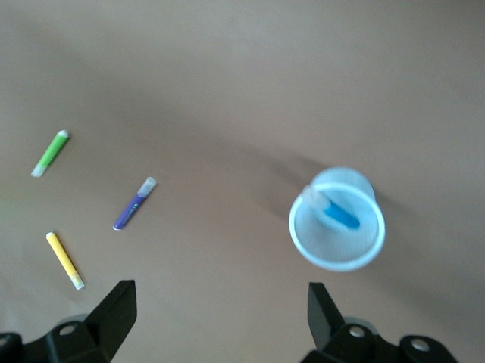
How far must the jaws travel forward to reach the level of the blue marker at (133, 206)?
33.0 centimetres

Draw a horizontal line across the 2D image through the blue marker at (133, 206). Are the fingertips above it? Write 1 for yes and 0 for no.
0

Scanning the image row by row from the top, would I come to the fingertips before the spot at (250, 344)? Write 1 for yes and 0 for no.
1

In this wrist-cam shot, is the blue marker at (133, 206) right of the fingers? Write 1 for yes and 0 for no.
0

